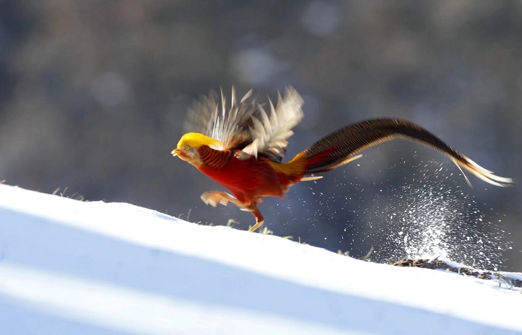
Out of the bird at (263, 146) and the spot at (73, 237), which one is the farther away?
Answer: the bird at (263, 146)
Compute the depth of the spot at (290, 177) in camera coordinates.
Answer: 246.7 cm
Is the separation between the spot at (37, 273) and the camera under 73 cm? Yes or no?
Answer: no
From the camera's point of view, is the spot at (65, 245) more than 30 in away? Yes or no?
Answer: yes
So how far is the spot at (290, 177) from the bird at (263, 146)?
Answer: 13.3 cm
